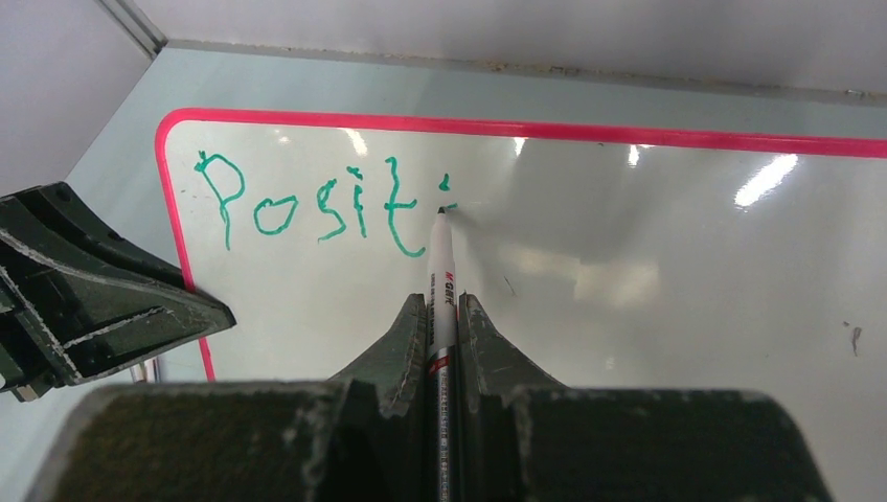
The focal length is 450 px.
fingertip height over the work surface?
0.238 metres
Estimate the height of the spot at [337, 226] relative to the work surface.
0.206 metres
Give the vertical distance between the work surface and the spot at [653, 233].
0.202 metres
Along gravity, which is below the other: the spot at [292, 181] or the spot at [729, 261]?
The spot at [729, 261]
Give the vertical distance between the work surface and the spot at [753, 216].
0.206 metres
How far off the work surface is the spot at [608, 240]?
0.202 metres
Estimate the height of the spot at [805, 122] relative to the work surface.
0.000 metres
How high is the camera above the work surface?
0.378 metres
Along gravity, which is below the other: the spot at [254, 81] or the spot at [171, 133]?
The spot at [254, 81]
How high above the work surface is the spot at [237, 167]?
0.224 metres
